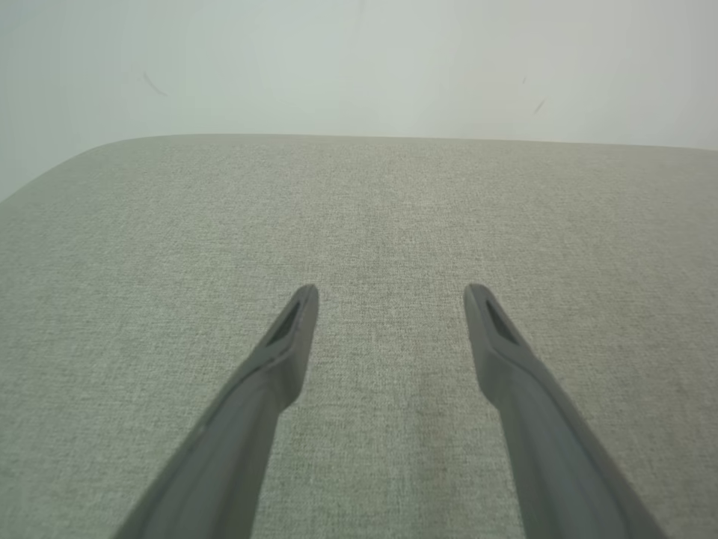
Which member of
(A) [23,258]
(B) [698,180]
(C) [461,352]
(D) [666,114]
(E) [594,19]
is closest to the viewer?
(C) [461,352]

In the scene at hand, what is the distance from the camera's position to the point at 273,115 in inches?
23.33

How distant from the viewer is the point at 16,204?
0.319m

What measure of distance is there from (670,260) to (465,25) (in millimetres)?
449

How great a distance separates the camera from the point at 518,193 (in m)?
0.283

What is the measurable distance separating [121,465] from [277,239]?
146 millimetres

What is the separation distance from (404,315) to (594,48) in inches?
22.37

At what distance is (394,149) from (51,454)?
1.091 ft

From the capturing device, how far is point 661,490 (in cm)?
12.6

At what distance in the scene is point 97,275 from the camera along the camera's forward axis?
22.8 centimetres

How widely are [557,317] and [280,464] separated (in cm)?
15.4

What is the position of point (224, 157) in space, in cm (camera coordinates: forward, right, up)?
(36.1, -12.8, 10.7)

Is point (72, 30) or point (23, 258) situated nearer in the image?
point (23, 258)

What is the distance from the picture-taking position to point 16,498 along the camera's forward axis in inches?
5.45

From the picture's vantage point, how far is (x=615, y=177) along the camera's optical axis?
0.311m

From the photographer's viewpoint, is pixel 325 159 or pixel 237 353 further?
pixel 325 159

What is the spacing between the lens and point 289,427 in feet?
0.501

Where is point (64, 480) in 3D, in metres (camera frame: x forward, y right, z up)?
(0.143, -0.117, -0.084)

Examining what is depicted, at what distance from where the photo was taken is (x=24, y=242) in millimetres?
265

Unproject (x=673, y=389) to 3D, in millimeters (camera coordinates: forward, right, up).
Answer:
(153, 148, -56)

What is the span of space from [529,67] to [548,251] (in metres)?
0.439

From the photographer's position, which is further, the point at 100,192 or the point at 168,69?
the point at 168,69

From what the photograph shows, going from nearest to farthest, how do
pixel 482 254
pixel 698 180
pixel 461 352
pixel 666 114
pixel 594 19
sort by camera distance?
pixel 461 352 < pixel 482 254 < pixel 698 180 < pixel 594 19 < pixel 666 114
